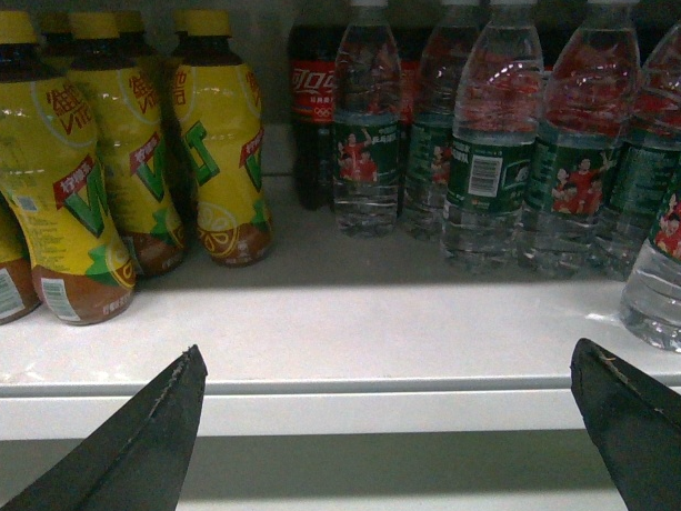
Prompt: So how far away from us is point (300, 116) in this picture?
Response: About 46.8 cm.

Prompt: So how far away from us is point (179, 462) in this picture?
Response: About 8.6 cm.

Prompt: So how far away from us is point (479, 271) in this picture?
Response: About 39.9 cm.

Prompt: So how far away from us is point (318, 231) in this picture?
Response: About 47.5 cm.

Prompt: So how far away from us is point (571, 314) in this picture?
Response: About 34.7 cm.

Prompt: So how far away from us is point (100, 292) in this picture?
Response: About 32.0 cm.

